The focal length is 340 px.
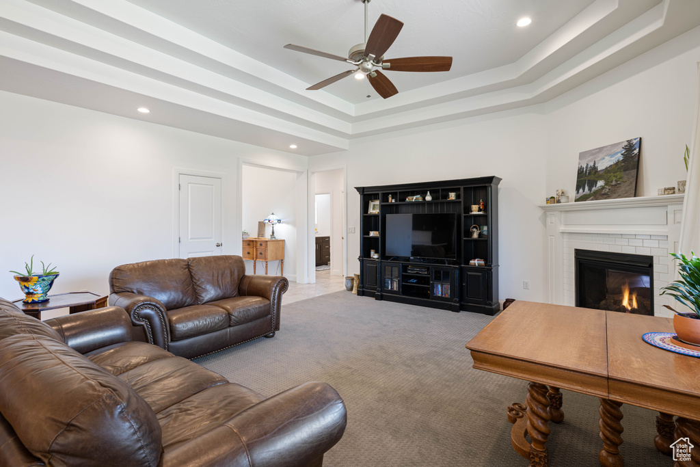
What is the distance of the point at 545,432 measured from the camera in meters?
1.55

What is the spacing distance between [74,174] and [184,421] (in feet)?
13.2

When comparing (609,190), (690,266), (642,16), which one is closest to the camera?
(690,266)

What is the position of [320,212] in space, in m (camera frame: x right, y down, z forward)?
(-0.85, -0.60, 9.80)

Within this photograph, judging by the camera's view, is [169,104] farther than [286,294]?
No

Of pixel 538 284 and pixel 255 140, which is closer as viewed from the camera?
pixel 538 284

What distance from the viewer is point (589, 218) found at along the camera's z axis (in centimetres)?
374

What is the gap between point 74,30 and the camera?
2.90 m

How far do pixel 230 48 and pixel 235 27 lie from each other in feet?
1.52

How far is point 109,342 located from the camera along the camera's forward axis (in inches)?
84.7

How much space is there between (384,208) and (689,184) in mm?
3756

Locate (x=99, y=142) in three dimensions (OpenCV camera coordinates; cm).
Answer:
(-314, -114, 421)

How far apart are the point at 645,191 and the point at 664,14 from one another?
1.45 m

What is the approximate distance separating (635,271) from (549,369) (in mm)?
2740

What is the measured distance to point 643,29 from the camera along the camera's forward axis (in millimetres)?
2895

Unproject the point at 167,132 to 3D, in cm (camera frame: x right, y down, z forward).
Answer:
(-263, -145, 484)

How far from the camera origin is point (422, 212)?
541cm

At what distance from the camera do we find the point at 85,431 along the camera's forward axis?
74 cm

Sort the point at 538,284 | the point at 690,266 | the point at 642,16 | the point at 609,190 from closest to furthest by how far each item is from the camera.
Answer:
the point at 690,266 → the point at 642,16 → the point at 609,190 → the point at 538,284

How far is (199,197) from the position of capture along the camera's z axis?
5.21 metres

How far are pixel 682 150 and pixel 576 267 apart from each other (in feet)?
5.11

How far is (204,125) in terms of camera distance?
15.5 feet

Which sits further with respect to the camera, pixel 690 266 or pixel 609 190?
pixel 609 190
